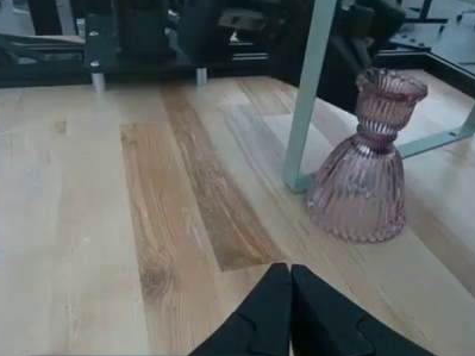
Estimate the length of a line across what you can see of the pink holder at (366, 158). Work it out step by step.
Physical size ≈ 10.1 cm
Edge pixels: (348, 241), (390, 72)
Size in pixels = √((390 − 348)² + (241 − 72)²) = 174 px
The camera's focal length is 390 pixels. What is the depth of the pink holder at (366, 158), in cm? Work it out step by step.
Distance from the camera = focal length × physical size / size in pixels = 390 × 10.1 / 174 = 22.6 cm
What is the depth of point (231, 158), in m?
0.30
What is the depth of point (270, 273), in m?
0.10
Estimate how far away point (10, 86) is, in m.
0.38
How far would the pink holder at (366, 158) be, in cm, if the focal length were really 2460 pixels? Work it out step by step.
Distance from the camera = focal length × physical size / size in pixels = 2460 × 10.1 / 174 = 142.8 cm
